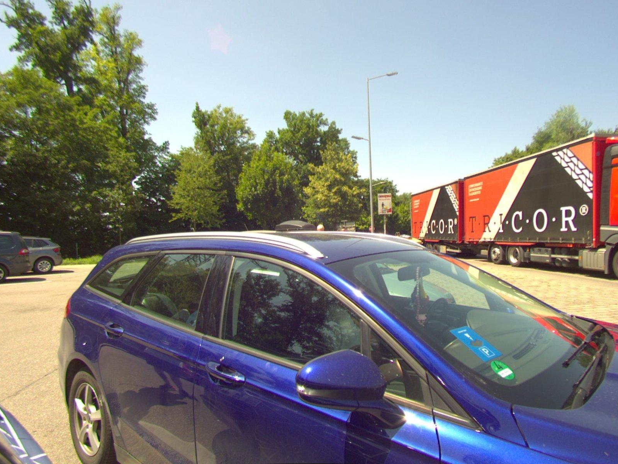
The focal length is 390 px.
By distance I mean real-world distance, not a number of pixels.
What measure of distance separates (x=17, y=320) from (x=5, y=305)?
85.3 inches

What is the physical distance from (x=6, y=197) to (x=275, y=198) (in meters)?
19.0

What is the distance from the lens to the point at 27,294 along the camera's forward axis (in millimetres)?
10334

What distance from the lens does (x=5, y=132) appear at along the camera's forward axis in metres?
24.9

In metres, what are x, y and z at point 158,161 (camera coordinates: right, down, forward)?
(-15.18, -6.96, 39.04)

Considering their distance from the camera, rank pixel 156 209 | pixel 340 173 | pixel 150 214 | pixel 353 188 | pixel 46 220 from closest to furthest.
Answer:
pixel 353 188 → pixel 340 173 → pixel 46 220 → pixel 150 214 → pixel 156 209

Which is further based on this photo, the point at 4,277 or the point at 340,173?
the point at 340,173

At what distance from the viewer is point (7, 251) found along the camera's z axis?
42.7ft

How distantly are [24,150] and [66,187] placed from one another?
5526 mm

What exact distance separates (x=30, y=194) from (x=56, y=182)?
4488 mm

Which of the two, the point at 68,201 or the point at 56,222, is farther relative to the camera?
the point at 56,222

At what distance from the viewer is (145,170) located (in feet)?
133

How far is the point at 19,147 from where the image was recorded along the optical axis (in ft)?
77.2

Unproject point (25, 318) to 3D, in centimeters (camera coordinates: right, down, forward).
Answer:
(-531, 157, 726)

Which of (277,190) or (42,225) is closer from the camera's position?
(42,225)

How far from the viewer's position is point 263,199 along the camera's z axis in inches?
1397

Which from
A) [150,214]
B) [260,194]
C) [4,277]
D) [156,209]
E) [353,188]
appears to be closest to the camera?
[4,277]

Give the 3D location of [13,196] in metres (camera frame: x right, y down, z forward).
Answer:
(-18.85, -2.21, 24.73)

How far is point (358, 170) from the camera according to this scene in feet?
79.2

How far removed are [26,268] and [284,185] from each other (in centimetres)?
2341

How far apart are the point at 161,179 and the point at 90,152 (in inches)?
415

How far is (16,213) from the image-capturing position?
24452 millimetres

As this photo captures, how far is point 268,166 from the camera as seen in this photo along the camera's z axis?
35.8m
